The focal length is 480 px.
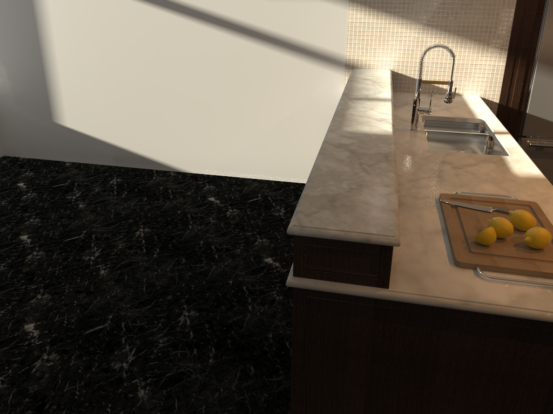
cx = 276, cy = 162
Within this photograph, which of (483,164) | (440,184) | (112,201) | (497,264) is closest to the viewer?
(497,264)

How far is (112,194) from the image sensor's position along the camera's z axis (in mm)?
4210

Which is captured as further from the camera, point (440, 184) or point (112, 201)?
point (112, 201)

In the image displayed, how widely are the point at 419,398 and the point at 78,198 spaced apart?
3402 mm

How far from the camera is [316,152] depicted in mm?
4343

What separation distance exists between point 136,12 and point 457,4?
8.89 ft

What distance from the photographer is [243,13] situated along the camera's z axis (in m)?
4.05

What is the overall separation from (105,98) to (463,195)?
12.0ft

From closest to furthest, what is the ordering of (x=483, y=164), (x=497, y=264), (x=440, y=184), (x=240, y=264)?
(x=497, y=264) → (x=440, y=184) → (x=483, y=164) → (x=240, y=264)

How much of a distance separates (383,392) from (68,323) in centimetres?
183

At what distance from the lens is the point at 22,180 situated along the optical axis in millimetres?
4477

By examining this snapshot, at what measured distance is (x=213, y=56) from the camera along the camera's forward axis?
4.24 metres

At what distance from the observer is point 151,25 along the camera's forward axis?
426 cm

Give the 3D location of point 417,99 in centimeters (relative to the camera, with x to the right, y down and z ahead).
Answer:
(85, -38, 289)

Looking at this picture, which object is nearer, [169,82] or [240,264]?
[240,264]

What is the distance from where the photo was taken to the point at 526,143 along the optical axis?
3920 mm

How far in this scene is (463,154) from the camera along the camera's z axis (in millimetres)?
2548

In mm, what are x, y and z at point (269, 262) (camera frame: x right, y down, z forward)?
(-45, 678, 3202)

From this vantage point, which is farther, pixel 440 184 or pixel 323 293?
pixel 440 184

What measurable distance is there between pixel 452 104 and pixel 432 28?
0.65 m

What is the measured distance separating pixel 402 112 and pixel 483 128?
0.55m

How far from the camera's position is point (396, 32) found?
3839 mm

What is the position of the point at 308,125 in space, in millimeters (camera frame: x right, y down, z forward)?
(288, -324, 4271)
